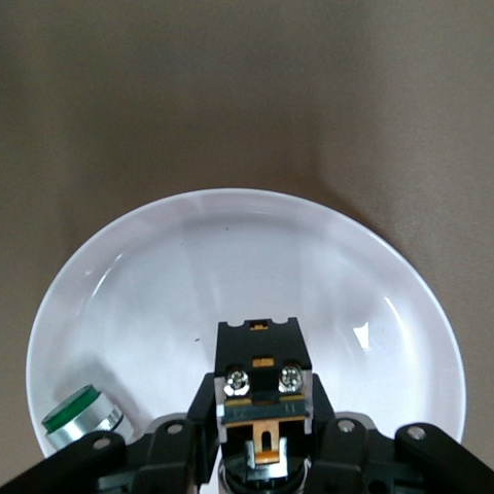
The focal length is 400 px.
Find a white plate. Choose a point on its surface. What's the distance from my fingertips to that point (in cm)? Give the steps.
Where the fingertips would meet: pixel (263, 393), depth ≈ 16.4 cm
White plate: pixel (130, 313), depth ≈ 17.6 cm
Ahead = object depth - fingertip depth = 17.6 - 16.4 = 1.2 cm
Right of the fingertips ≈ -6.0 cm
Down from the fingertips ≈ -3.1 cm
Distance = √(ahead² + right² + down²) = √(1.2² + (-6.0)² + (-3.1)²) = 6.9 cm
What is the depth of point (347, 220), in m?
0.153
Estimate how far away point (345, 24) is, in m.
0.152
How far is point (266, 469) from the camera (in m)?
0.114
